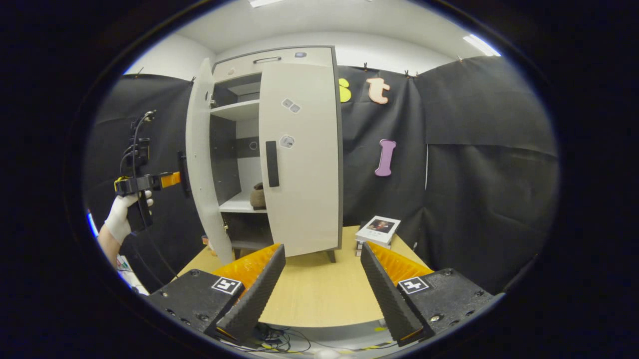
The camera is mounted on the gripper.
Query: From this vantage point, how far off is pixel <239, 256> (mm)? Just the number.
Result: 626
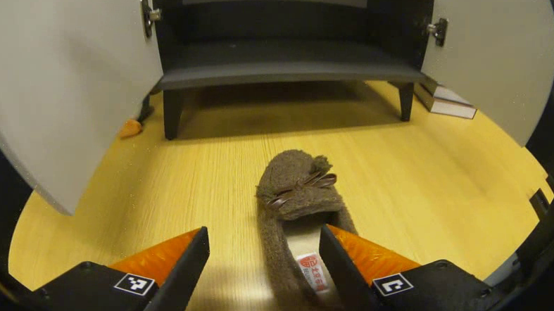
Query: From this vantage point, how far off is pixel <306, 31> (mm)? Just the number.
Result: 461
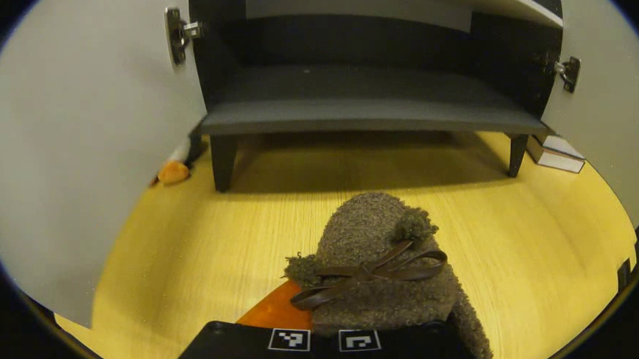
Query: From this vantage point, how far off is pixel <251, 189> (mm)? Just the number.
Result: 280
